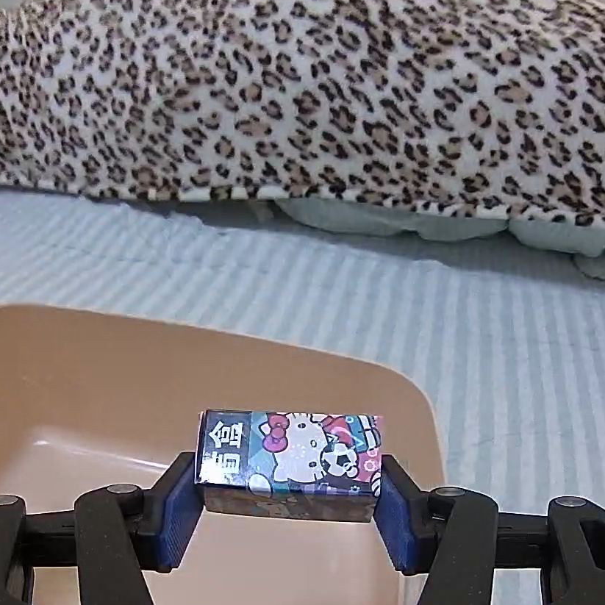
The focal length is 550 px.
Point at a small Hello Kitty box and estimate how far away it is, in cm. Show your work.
Pixel: (261, 463)
Edges: (197, 461), (380, 469)
Size in the image = √((380 - 197)² + (469 - 461)²) = 183 px
Real size ≈ 4.2 cm
Distance from the camera = focal length · real size / size in the image = 550 · 4.2 / 183 = 12.6 cm
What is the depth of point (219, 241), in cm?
62.7
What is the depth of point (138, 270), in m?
0.580
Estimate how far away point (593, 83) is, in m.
0.487
